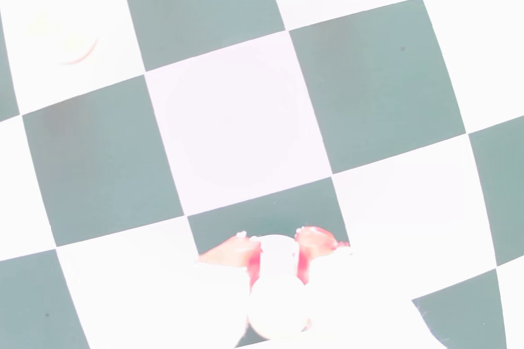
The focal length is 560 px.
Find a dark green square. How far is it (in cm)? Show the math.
Location: (387, 111)
Edge pixels: (356, 13), (400, 153)
Span in the image = √((400 - 356)² + (153 - 13)²) = 147 px
Physical span ≈ 3.7 cm
Depth = focal length · physical span / span in the image = 560 · 3.7 / 147 = 14.1 cm
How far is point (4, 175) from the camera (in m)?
0.139
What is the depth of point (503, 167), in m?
0.130
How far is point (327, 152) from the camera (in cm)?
13.3
